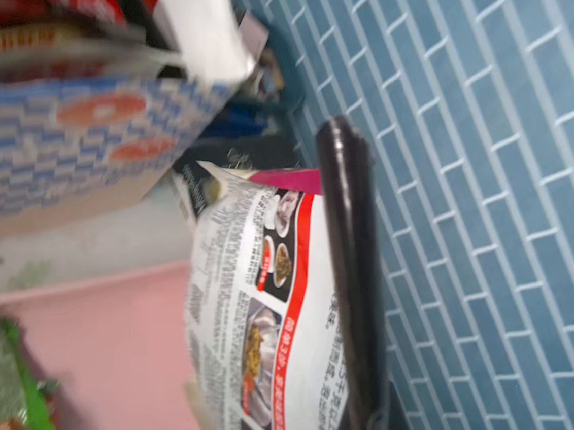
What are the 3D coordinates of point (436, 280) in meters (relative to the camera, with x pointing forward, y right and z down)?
(0.520, 0.244, 0.100)

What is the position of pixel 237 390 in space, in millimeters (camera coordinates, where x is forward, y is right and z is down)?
(155, -18, 69)

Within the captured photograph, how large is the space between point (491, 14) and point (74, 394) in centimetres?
62.5

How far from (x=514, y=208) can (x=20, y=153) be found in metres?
0.501

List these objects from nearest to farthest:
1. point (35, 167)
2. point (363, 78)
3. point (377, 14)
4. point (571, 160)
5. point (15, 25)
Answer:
point (15, 25) < point (35, 167) < point (571, 160) < point (377, 14) < point (363, 78)

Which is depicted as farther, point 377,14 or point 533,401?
point 377,14

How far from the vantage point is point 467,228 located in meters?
0.471

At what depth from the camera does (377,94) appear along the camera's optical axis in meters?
0.554

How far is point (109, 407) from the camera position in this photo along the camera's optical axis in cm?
41.1

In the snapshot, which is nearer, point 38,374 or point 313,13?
point 38,374

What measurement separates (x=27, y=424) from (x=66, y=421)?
4.6cm

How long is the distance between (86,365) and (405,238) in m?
0.438

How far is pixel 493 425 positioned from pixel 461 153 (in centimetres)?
39.2

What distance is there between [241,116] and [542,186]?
1.492 ft

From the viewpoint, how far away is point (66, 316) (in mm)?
414

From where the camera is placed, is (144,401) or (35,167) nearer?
(35,167)

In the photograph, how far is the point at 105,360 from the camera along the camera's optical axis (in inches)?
16.58

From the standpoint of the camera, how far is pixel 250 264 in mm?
151

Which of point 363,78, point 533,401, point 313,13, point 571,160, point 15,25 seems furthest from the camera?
point 313,13

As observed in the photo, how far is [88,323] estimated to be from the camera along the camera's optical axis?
1.384 ft

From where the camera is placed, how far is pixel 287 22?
663mm

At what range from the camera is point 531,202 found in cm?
39.8

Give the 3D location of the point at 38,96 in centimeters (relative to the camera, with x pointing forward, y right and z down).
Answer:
(20.7, -12.3, -5.8)
